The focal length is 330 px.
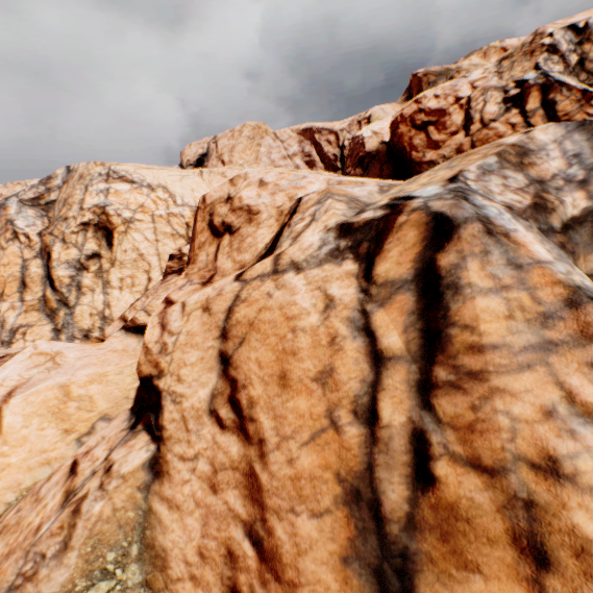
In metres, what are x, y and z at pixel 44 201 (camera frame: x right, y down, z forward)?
(-17.36, -6.52, 22.74)

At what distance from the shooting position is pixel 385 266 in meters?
4.79

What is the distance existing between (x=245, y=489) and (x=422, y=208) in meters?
4.89

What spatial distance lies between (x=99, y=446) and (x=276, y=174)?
7.35 metres

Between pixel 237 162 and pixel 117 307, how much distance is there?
6355cm

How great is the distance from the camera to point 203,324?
6.27 meters

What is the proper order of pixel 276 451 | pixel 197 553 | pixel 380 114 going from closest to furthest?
1. pixel 276 451
2. pixel 197 553
3. pixel 380 114

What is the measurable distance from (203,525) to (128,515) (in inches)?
55.1

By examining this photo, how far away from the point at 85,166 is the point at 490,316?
85.9 feet

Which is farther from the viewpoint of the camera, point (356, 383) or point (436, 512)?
point (356, 383)

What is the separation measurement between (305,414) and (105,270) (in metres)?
19.3

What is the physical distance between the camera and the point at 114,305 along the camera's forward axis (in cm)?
1944

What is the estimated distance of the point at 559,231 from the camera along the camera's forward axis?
4.70 m

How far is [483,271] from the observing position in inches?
153

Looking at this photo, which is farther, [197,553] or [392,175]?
[392,175]

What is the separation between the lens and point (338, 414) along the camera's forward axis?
14.5 ft

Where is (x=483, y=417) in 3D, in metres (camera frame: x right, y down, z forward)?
(1.96, 1.27, 3.53)

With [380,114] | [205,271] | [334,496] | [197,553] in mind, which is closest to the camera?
[334,496]

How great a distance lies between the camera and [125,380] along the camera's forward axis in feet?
30.5

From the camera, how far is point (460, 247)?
4.08 m

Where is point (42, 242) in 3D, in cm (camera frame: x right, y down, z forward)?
(-1511, -322, 1963)

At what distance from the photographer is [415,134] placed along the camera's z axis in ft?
144

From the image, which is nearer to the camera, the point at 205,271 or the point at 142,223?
the point at 205,271
